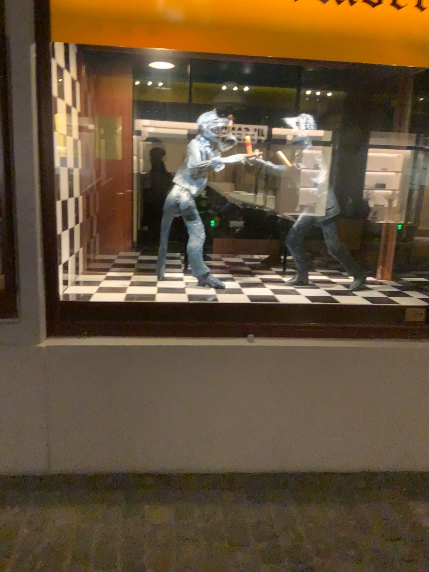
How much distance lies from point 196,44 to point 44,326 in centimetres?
137

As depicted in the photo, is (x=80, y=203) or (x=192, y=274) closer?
(x=192, y=274)

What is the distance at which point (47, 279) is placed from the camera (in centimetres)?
209

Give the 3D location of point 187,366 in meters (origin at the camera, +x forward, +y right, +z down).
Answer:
(2.17, -0.12, 0.40)

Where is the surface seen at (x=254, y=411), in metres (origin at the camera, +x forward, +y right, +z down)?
(2.25, 0.19, 0.62)

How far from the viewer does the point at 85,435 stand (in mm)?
2186

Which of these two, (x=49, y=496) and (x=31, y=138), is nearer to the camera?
(x=31, y=138)

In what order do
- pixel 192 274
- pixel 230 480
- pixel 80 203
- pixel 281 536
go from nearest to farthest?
pixel 281 536 < pixel 230 480 < pixel 192 274 < pixel 80 203

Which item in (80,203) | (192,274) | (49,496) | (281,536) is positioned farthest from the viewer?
(80,203)

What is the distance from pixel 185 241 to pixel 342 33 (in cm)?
121

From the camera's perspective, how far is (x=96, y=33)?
6.37ft

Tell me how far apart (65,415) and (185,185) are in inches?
46.3

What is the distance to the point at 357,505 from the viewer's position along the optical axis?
2111mm

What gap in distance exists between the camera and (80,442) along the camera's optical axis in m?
2.19

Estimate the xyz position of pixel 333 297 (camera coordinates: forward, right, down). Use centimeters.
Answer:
(240, 60, 9)

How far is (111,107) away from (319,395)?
2043 mm

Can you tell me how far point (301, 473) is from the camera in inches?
91.1

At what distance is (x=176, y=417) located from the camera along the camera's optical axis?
7.28ft

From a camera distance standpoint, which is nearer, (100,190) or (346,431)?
(346,431)

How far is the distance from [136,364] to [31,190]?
868 mm

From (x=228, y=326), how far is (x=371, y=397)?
78cm

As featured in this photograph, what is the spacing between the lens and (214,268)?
3.32 meters

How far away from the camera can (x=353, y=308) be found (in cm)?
233
